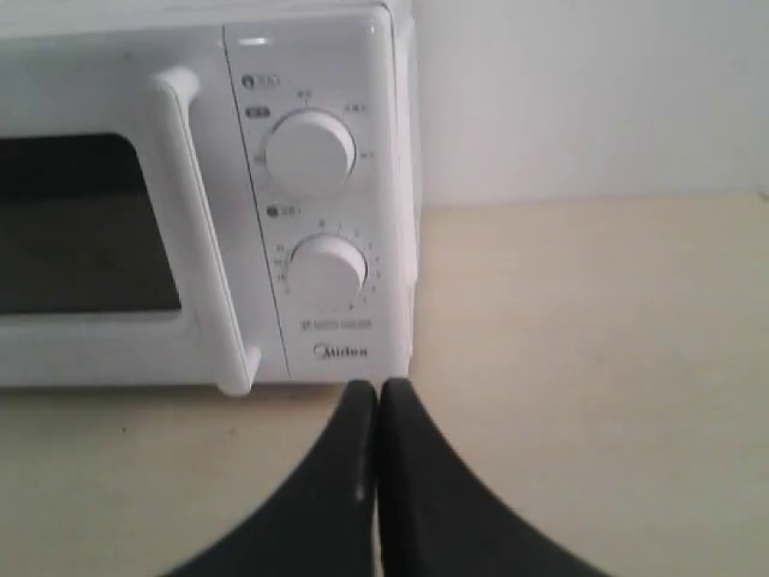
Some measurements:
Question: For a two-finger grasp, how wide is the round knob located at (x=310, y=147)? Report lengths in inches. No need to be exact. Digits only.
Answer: 2

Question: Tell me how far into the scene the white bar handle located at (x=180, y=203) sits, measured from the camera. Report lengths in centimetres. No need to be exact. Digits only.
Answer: 30

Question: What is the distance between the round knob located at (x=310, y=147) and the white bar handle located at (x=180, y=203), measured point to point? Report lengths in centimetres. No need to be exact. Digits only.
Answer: 7

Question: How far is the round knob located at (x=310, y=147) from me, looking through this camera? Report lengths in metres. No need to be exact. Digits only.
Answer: 0.30

